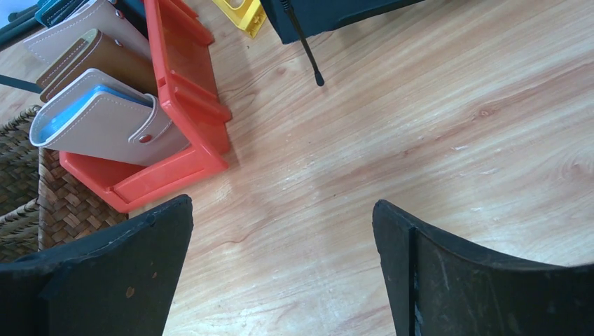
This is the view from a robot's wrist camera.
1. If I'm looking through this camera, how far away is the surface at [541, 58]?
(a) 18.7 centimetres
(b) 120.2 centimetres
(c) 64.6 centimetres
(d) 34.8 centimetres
(a)
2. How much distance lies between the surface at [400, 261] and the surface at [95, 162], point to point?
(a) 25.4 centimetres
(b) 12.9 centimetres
(a)
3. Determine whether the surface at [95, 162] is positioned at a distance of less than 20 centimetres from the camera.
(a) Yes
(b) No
(b)
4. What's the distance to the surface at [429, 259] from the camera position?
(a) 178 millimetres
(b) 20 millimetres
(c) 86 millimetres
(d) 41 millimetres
(c)
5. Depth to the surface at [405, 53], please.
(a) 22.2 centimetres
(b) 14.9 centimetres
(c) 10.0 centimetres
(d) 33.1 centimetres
(a)
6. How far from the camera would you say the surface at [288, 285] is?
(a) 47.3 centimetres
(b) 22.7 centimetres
(b)
